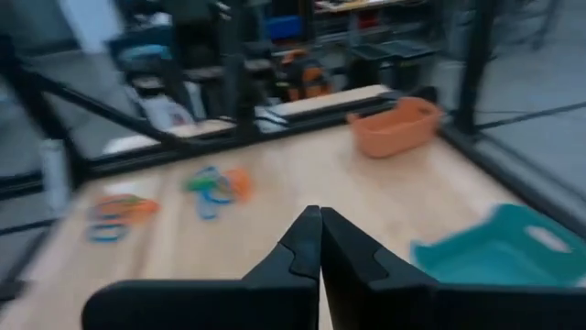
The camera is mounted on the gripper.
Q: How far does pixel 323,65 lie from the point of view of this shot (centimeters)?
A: Approx. 215.0 centimeters
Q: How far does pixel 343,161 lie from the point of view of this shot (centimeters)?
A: Approx. 55.0 centimeters
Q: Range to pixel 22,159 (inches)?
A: Approx. 93.3 inches
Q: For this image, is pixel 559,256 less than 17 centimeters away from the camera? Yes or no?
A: No
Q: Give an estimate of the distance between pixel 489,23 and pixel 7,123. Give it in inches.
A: Approx. 171.3 inches
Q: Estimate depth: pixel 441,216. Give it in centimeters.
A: Approx. 41.1 centimeters
